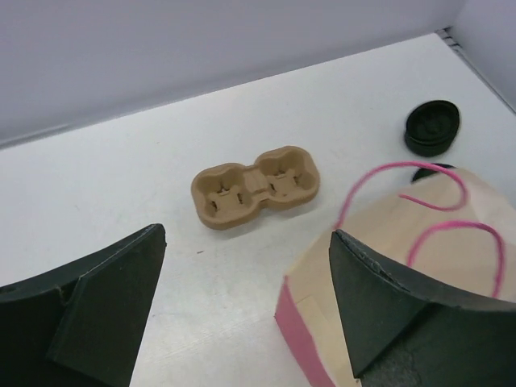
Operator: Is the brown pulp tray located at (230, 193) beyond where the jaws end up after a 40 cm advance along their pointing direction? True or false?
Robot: False.
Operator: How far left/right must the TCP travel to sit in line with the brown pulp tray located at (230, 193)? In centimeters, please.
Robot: Left: 4.6 cm.
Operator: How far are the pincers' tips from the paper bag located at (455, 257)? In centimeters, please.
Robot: 21.6 cm.
